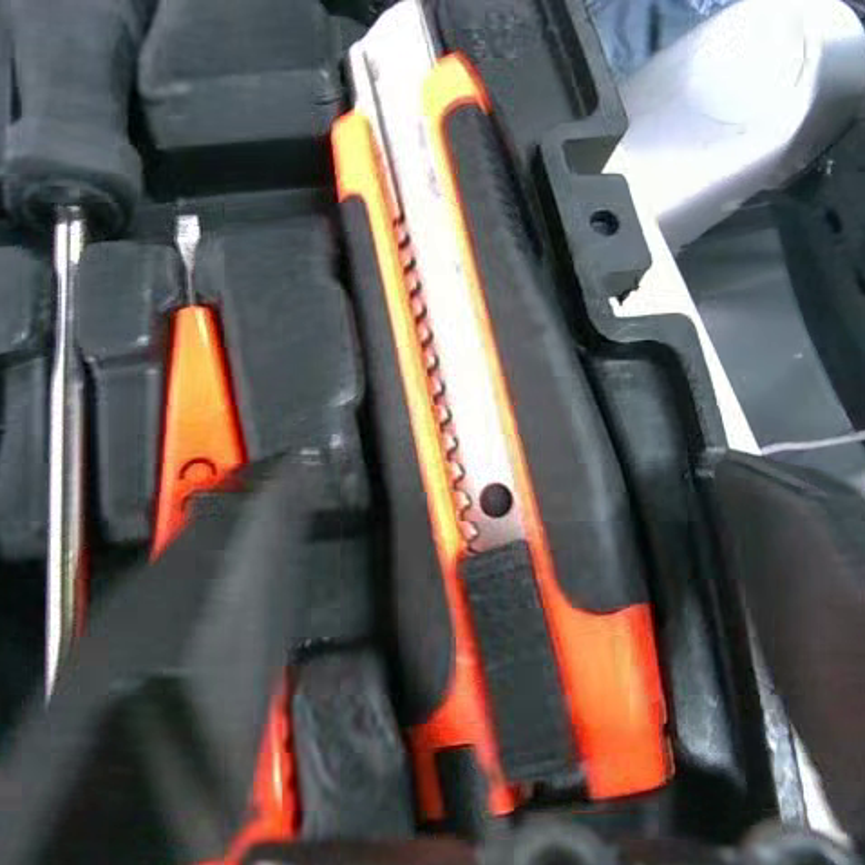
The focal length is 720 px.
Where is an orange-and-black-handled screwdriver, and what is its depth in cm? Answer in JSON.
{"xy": [534, 695], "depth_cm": 9.5}
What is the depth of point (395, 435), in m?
0.110
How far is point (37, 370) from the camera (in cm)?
11.1
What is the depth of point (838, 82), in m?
0.317
